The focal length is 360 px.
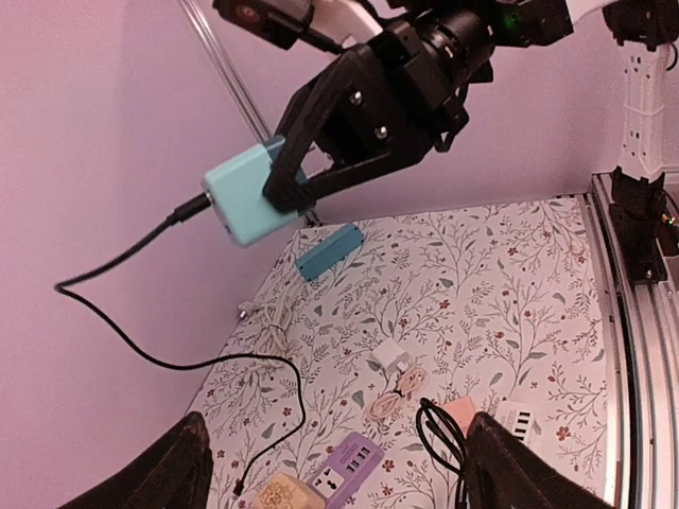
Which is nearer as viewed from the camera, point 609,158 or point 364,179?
point 364,179

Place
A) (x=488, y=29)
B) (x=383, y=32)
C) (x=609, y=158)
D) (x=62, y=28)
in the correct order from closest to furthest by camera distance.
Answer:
(x=383, y=32)
(x=488, y=29)
(x=62, y=28)
(x=609, y=158)

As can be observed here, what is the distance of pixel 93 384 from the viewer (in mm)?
483

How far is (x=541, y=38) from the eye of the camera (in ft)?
0.65

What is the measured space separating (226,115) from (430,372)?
698mm

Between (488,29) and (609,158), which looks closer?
(488,29)

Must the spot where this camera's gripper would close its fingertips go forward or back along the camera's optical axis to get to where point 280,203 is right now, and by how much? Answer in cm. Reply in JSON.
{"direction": "forward", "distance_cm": 7.2}

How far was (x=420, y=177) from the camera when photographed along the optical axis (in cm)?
81.9

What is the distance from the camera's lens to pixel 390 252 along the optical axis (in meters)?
0.74

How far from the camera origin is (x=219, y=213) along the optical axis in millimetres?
162

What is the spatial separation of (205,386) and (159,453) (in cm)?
67.7

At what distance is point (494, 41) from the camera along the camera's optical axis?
0.22 meters

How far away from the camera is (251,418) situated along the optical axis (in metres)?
0.56

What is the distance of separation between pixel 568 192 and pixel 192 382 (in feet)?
2.95

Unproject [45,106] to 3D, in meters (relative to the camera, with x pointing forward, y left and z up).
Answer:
(0.429, 0.478, 0.235)

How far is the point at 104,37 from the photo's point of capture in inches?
20.07

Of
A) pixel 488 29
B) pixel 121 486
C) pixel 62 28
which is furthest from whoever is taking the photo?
pixel 62 28

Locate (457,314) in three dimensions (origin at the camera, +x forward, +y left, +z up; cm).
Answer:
(55.6, -19.6, -10.5)

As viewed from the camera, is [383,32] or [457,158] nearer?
[383,32]

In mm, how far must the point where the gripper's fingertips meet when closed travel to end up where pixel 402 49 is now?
163

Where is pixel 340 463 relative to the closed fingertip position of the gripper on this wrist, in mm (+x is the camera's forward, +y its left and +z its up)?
(321, -5, -225)

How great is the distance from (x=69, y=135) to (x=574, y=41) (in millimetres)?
895

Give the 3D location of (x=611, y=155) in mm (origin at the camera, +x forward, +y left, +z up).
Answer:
(588, -575, 196)

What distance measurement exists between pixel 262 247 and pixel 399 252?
1.109 feet

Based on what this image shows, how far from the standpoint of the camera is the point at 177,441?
0.07m

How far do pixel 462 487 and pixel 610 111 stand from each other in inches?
27.53

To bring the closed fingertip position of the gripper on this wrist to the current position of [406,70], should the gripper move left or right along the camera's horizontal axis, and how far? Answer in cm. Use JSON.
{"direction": "right", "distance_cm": 3.3}
